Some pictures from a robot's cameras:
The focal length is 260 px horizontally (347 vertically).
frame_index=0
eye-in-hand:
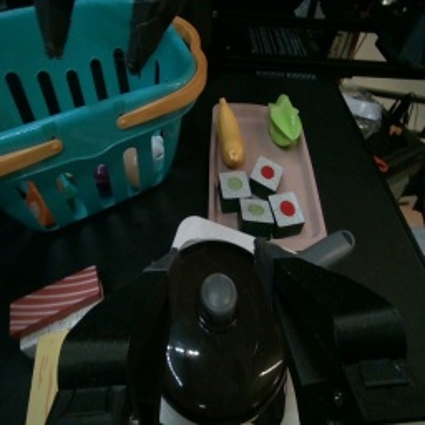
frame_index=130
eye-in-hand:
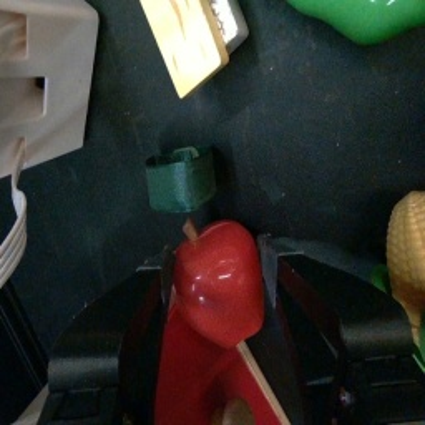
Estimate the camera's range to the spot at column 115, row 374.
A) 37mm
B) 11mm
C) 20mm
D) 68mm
D) 68mm

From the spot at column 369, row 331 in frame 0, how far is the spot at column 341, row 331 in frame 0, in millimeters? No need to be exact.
8mm.

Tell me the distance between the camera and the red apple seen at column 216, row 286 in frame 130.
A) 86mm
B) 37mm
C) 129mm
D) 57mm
C) 129mm

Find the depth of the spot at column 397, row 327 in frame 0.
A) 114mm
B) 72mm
B) 72mm

